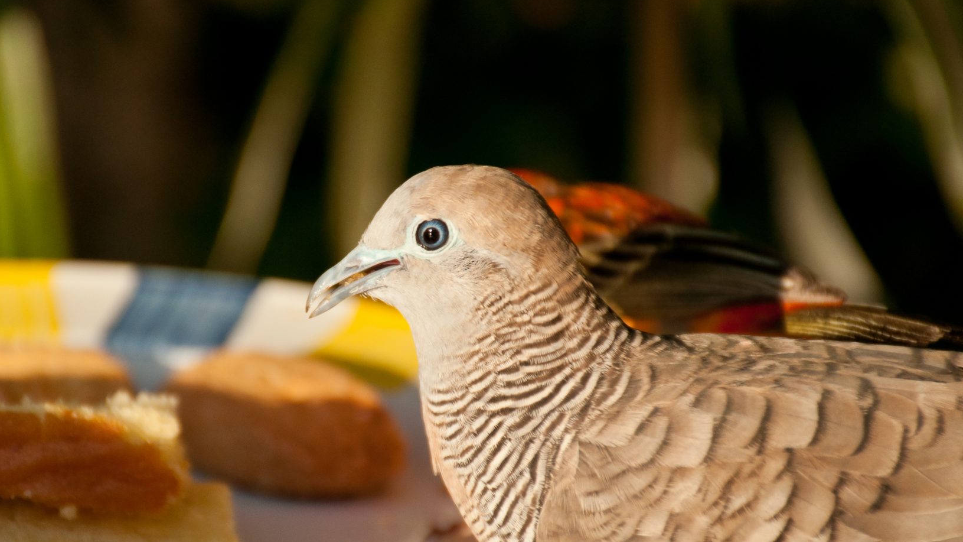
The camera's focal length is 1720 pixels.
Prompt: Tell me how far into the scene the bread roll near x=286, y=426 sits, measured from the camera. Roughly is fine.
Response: The bread roll near x=286, y=426 lies at roughly 32 centimetres from the camera.

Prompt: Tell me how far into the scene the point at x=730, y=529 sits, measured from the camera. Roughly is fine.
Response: The point at x=730, y=529 lies at roughly 25 centimetres from the camera.

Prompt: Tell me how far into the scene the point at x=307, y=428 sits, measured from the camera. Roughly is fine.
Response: The point at x=307, y=428 lies at roughly 32 centimetres from the camera.

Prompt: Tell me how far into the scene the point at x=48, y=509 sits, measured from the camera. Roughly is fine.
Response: The point at x=48, y=509 lies at roughly 27 centimetres from the camera.

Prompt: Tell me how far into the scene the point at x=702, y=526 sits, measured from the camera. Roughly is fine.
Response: The point at x=702, y=526 lies at roughly 25 centimetres from the camera.

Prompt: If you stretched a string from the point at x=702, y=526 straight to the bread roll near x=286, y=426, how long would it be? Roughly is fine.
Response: From the point at x=702, y=526 to the bread roll near x=286, y=426 it is 10 centimetres.

